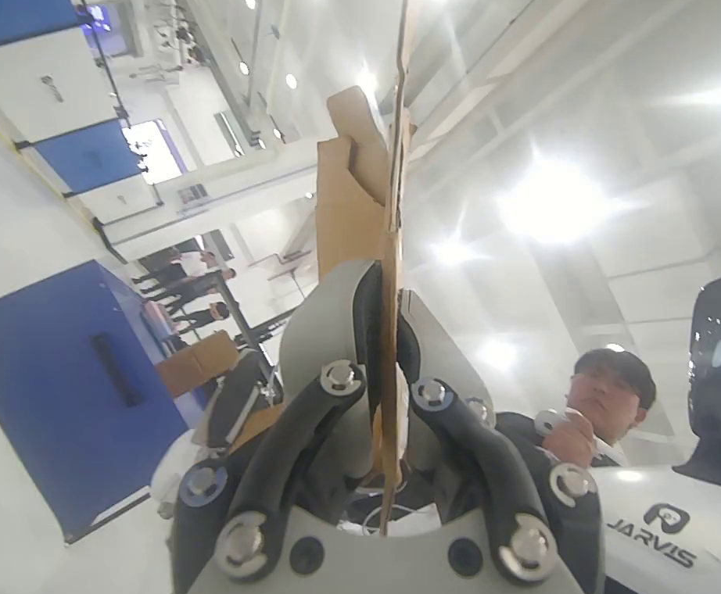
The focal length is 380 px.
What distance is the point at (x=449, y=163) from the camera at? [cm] Around 650.1 centimetres.
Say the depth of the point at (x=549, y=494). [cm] Around 7.0 centimetres.
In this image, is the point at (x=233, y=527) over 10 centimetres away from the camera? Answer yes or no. No.
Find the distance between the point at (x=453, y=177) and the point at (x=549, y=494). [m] Around 6.970 metres.
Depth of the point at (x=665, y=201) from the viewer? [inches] Around 170.0 inches.
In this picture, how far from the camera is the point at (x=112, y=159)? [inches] Around 187.4 inches.
